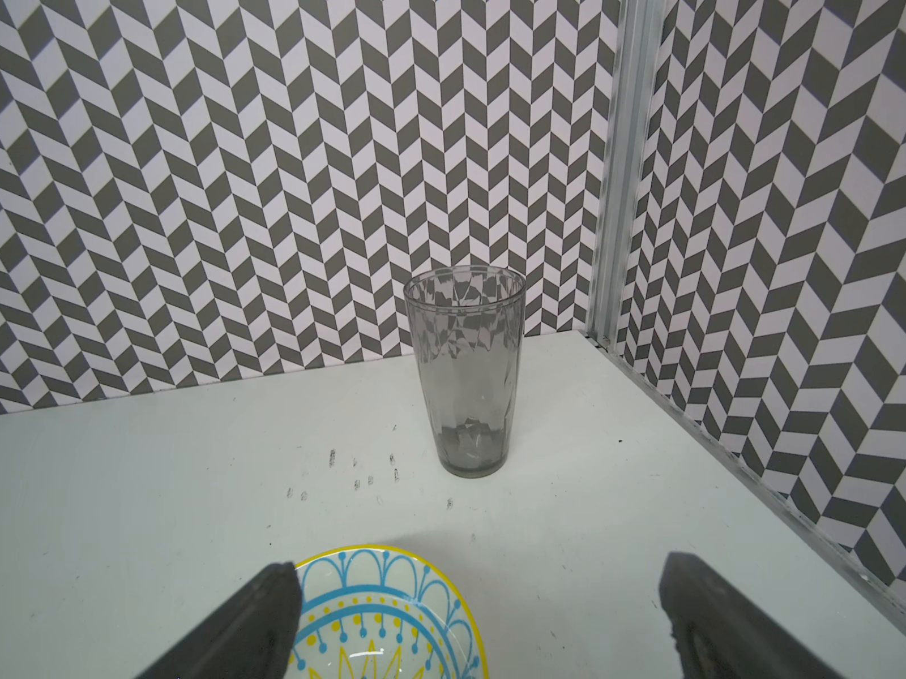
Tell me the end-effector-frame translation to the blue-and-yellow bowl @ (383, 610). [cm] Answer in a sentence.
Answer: It's 4 centimetres to the left, 10 centimetres down and 5 centimetres forward.
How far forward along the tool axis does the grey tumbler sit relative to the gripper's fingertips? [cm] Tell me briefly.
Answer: Something like 16 centimetres.
